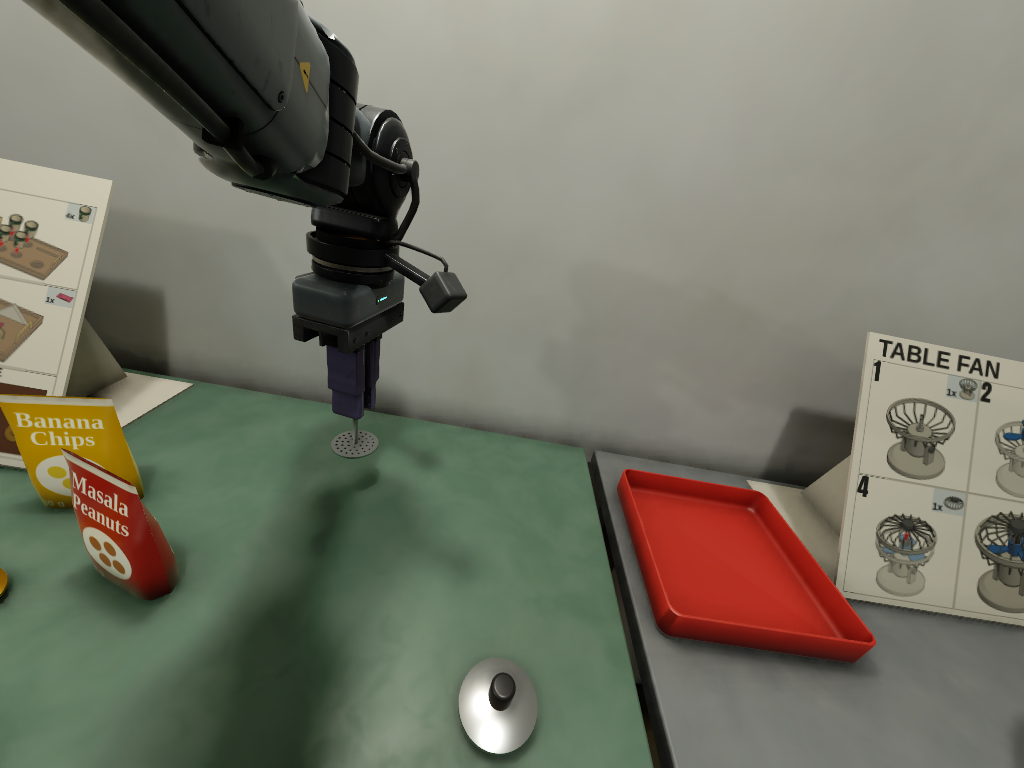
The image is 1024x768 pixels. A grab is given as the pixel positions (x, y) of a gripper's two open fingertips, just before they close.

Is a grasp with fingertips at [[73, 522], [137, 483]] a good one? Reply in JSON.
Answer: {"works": true}

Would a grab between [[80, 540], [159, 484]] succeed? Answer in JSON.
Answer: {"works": true}

